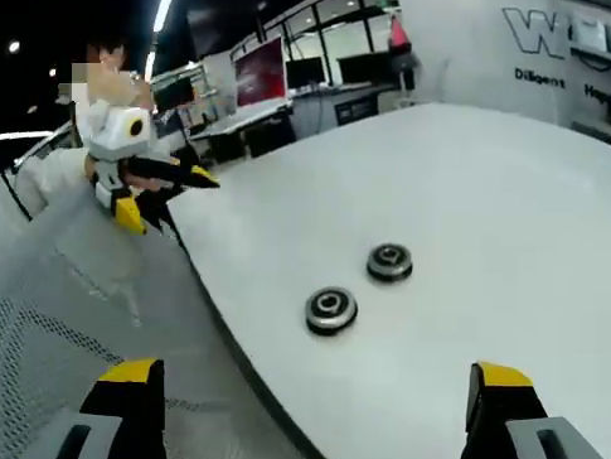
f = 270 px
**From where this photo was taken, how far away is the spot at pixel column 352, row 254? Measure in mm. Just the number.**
265

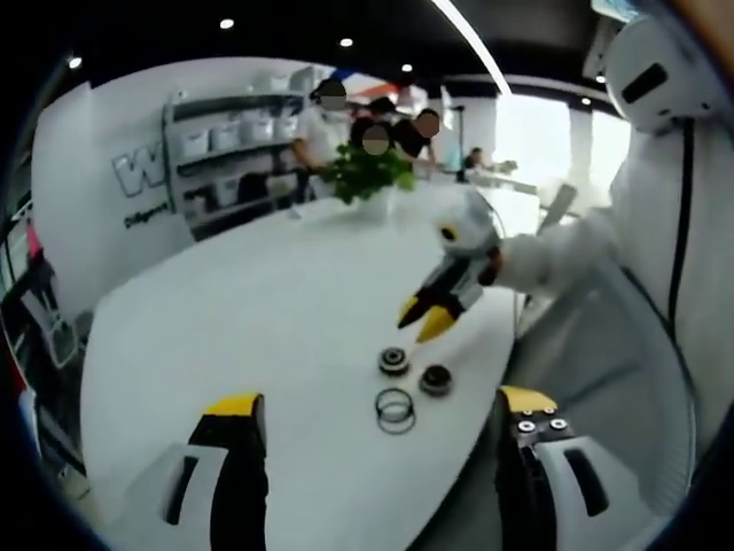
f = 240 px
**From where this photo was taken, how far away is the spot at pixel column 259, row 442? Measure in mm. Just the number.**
73

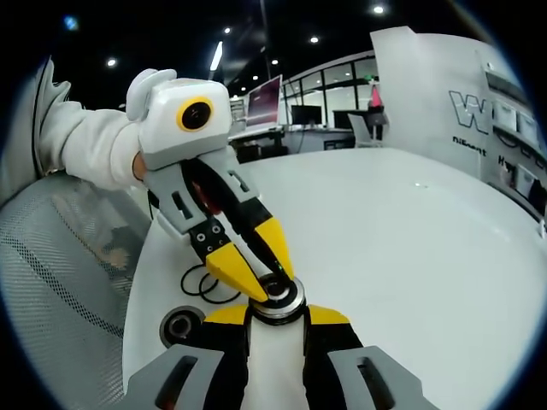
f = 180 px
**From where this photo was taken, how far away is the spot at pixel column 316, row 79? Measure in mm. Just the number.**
2974

